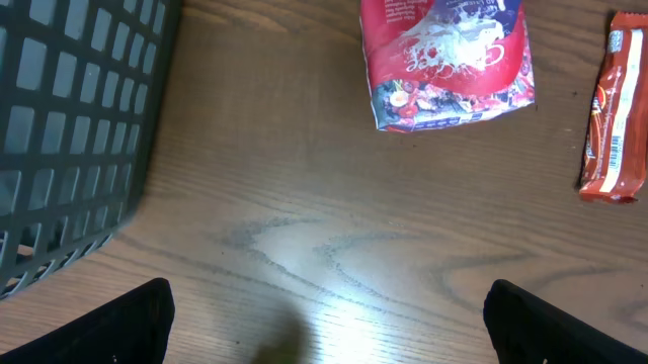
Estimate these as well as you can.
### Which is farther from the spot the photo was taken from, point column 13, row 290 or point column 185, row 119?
Point column 185, row 119

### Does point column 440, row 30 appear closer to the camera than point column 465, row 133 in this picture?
Yes

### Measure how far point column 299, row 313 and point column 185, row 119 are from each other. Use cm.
23.6 cm

